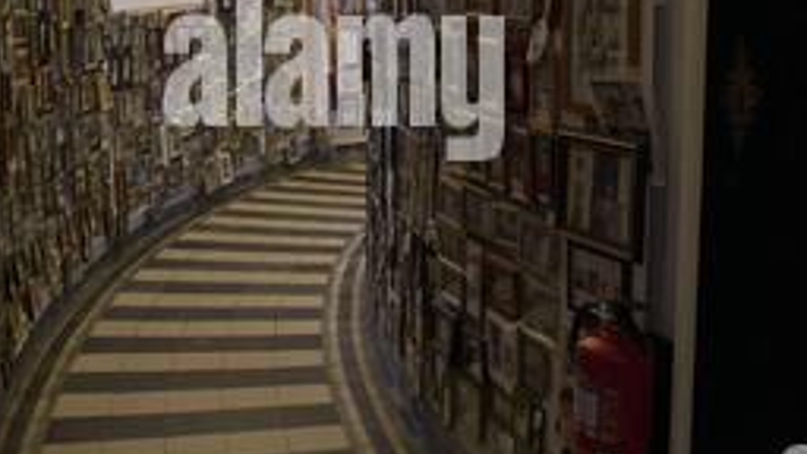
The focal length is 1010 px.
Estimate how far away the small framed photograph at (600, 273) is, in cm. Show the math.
Endpoints: (575, 244), (575, 310)
True size ≈ 14.5 cm
Apparent size = 310 - 244 = 66 px
Depth = focal length × true size / apparent size = 1010 × 14.5 / 66 = 221.9 cm
